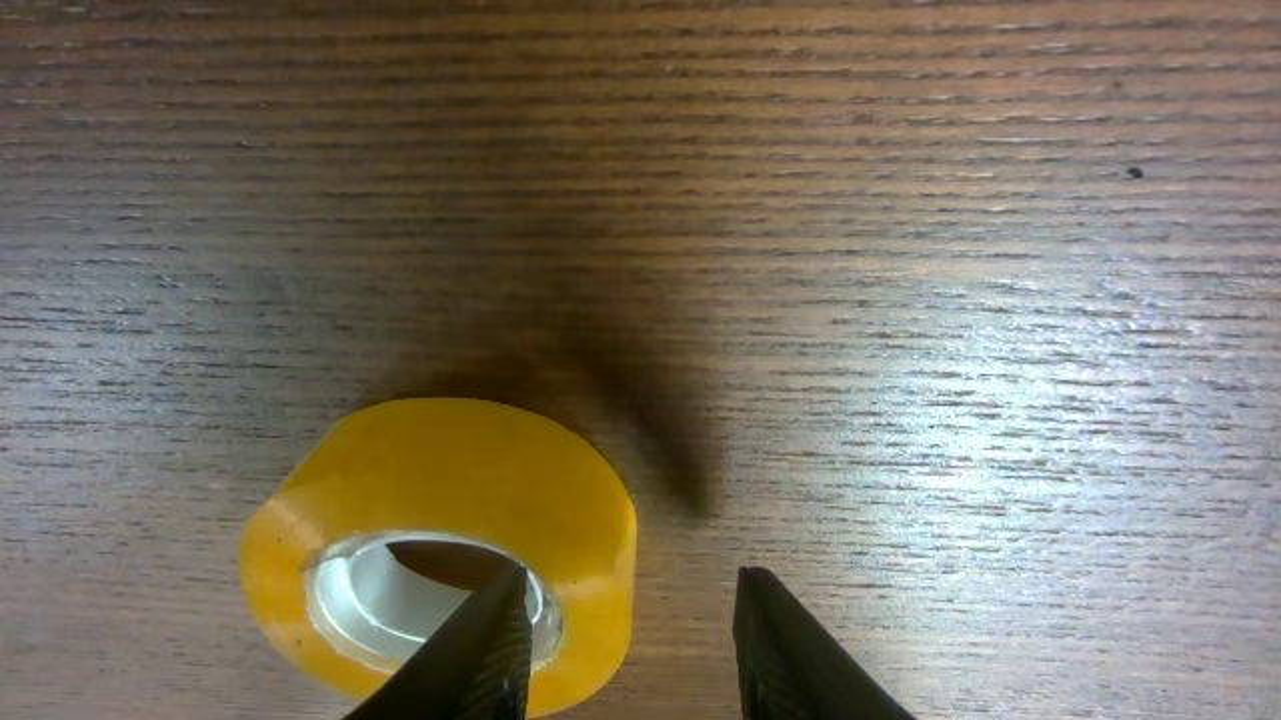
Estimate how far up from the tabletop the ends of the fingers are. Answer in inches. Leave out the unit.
0.6
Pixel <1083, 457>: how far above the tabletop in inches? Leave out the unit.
0.0
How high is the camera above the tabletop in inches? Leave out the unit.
3.4
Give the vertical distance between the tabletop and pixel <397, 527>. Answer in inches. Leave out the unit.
0.7
